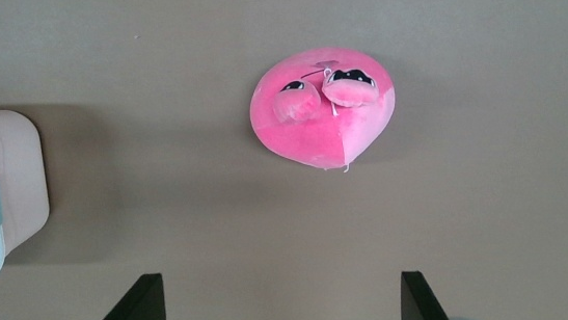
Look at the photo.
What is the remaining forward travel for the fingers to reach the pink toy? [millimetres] 284 millimeters
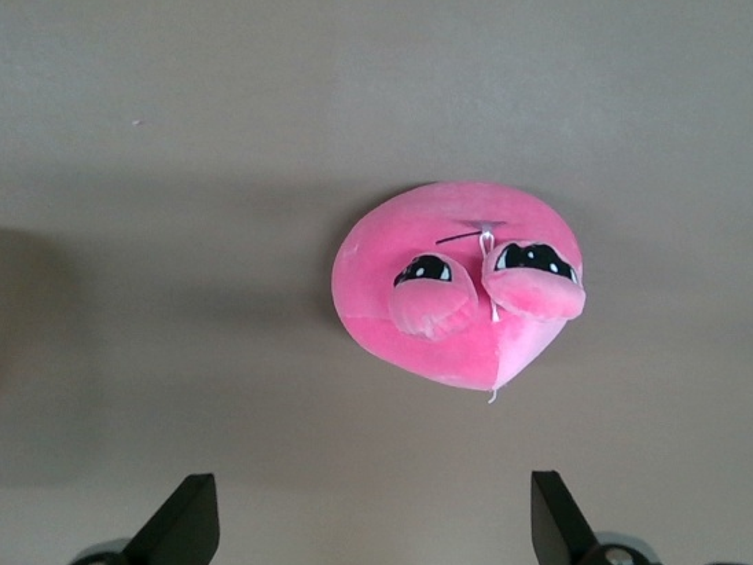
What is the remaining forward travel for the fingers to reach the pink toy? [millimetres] 132 millimeters
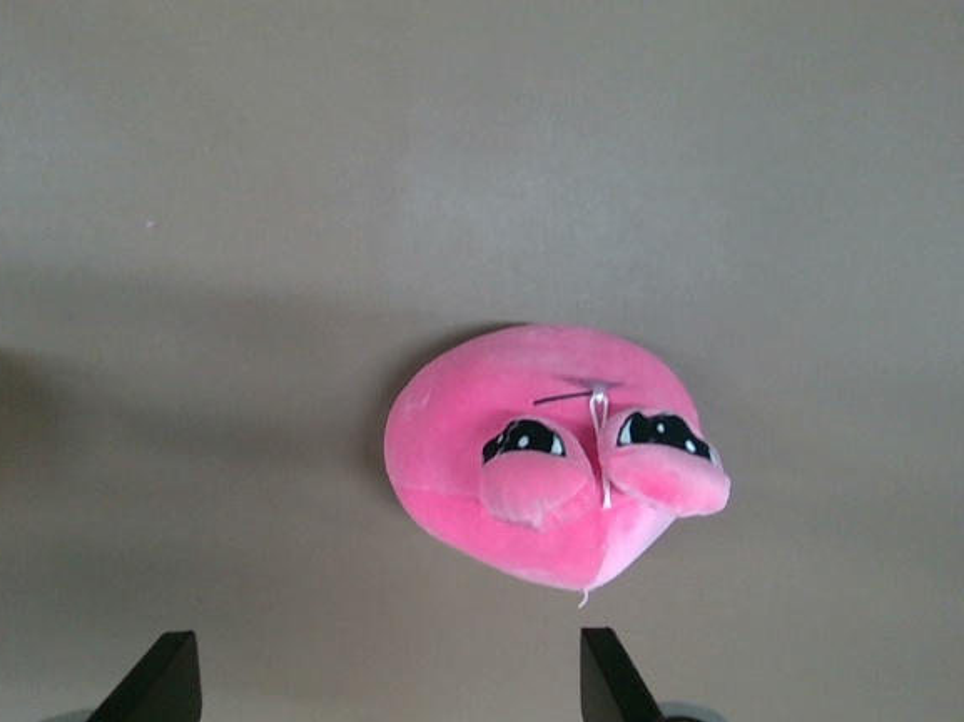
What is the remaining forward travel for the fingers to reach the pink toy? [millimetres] 123 millimeters
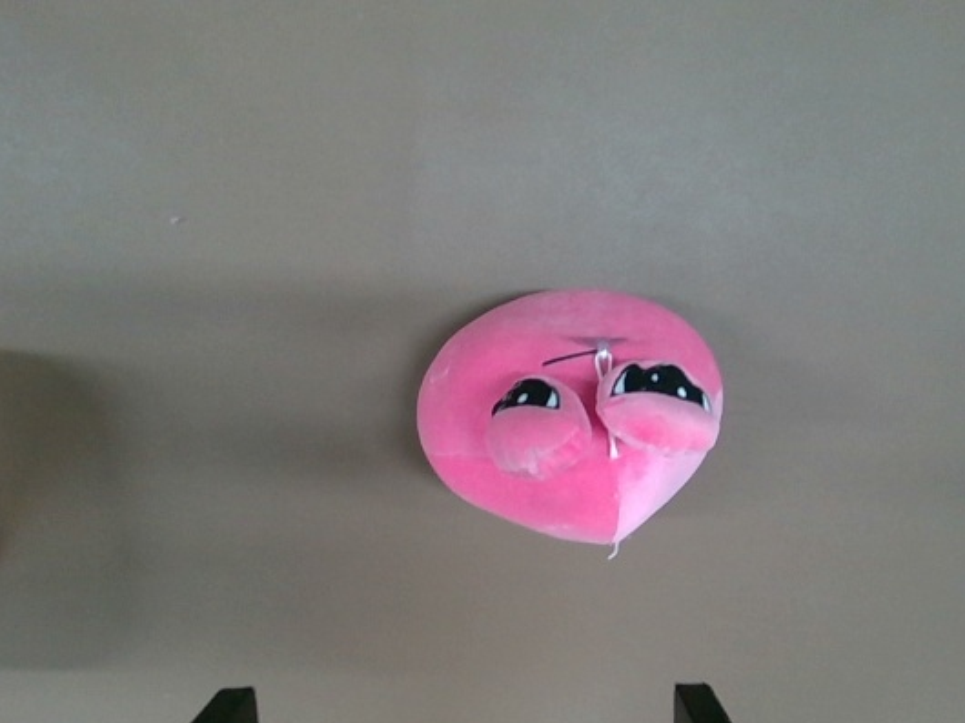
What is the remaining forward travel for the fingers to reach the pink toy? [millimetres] 171 millimeters
